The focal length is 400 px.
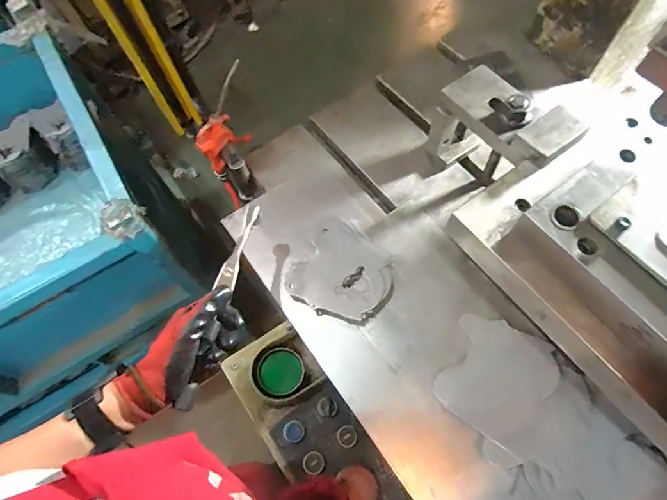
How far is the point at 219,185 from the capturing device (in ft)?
5.848

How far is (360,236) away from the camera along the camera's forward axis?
2.059 ft

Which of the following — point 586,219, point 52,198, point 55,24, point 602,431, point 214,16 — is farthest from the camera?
point 214,16

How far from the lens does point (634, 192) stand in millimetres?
424

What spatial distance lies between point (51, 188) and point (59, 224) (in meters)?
0.103

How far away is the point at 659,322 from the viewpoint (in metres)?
0.388

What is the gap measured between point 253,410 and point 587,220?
1.636ft

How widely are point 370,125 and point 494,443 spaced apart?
1.803ft

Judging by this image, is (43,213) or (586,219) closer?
(586,219)

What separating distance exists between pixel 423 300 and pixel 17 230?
1030mm

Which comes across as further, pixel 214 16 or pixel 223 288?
pixel 214 16

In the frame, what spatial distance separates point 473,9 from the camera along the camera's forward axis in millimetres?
2381

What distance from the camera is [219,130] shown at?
25.52 inches

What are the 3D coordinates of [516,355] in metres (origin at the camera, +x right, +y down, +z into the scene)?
(0.245, 0.141, 0.538)

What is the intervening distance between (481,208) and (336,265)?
221 millimetres

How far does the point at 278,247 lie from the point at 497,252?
1.087 feet

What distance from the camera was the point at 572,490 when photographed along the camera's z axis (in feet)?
1.486

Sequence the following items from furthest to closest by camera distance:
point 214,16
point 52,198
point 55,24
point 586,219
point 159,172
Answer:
point 214,16 > point 159,172 > point 52,198 > point 55,24 > point 586,219

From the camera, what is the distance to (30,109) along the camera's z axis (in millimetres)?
1007

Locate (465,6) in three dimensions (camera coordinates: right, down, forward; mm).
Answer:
(793, -1467, 2420)

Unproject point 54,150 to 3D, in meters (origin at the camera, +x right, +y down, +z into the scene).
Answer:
(-0.712, -0.254, 1.023)

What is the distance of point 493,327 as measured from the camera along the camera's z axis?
1.849 feet

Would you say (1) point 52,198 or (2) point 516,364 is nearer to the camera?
(2) point 516,364
